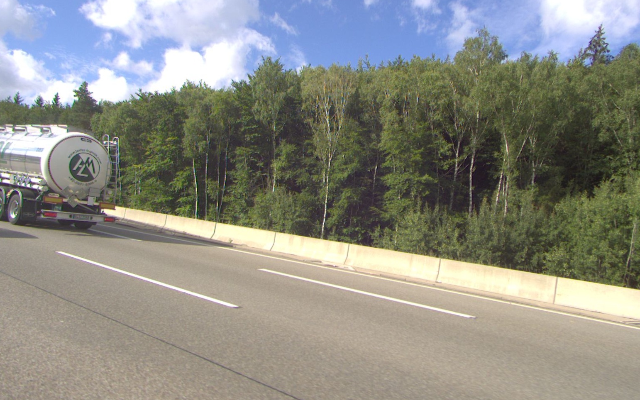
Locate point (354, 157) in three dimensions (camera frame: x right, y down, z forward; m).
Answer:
(3.17, -3.68, 37.71)

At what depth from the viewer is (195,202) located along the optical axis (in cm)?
5376

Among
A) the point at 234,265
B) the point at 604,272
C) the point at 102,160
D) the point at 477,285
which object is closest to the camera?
the point at 234,265

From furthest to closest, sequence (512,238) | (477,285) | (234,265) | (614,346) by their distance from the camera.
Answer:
(512,238) > (477,285) > (234,265) > (614,346)

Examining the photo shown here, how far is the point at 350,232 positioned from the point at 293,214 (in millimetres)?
5551

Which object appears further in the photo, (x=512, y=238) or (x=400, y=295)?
(x=512, y=238)

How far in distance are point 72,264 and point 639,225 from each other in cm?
2810

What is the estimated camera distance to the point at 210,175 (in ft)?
189

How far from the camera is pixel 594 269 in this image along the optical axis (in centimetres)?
2402

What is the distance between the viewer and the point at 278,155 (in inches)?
1921

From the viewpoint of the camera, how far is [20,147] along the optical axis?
15.8m

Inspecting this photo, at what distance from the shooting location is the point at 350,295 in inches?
363

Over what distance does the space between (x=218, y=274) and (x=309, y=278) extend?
2401 millimetres

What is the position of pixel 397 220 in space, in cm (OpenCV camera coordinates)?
(657, 170, 3420)

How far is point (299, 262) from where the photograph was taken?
14564 mm

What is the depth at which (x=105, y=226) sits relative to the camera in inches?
641

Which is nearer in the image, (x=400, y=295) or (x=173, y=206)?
(x=400, y=295)

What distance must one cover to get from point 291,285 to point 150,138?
51970 millimetres

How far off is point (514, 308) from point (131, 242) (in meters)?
12.3

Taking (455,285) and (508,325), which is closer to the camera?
(508,325)

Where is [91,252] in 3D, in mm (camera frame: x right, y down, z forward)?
(-5821, 1305, 10822)

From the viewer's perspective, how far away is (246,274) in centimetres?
1028

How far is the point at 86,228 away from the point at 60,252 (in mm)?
7922
